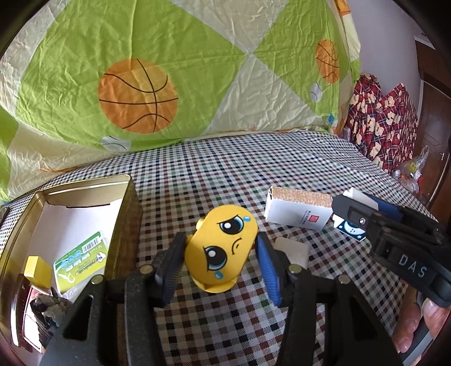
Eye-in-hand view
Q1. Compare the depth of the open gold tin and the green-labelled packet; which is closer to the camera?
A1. the green-labelled packet

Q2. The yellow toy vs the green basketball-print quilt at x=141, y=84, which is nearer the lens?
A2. the yellow toy

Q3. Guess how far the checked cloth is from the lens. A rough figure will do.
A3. 11 inches

